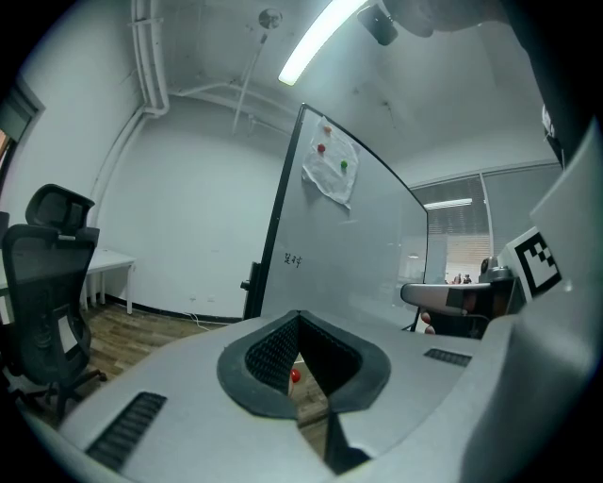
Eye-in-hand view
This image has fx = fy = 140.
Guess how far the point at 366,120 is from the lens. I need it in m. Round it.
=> 1.8 meters
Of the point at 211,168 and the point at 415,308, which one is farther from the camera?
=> The point at 211,168
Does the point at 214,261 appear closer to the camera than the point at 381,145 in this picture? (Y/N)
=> Y
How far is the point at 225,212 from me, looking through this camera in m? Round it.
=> 1.8 meters
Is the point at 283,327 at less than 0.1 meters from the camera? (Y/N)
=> Y
